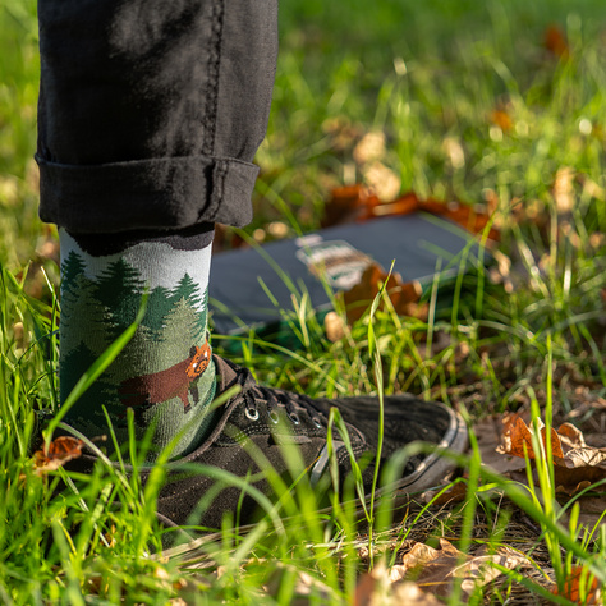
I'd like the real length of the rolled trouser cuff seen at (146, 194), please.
I'd say 124 mm.
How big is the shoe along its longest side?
278 mm, roughly.
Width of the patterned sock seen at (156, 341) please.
Just about 91 mm.
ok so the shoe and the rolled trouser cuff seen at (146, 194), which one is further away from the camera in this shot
It's the shoe.
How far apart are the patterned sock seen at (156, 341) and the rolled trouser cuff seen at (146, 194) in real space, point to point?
I get 105 mm.
